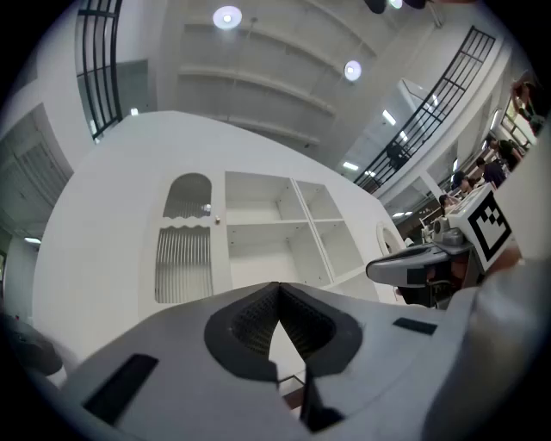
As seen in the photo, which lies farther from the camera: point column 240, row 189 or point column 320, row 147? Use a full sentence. Between point column 240, row 189 and point column 320, row 147, the one lying at greater depth is point column 320, row 147.
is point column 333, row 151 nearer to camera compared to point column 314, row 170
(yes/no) No.
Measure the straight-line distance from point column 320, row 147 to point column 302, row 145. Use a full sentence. The Euclidean distance from point column 320, row 147 to point column 302, row 145 measures 2.8 feet.
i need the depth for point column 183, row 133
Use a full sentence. In this image, the depth of point column 183, row 133 is roughly 3.5 feet.
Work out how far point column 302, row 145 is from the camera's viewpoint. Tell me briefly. The scene depth at point column 302, row 145 is 16.3 feet.
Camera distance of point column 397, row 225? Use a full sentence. The camera is separated from point column 397, row 225 by 15.1 feet.
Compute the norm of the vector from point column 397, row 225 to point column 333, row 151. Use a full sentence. The direct distance between point column 397, row 225 and point column 333, row 151 works out to 14.3 feet.
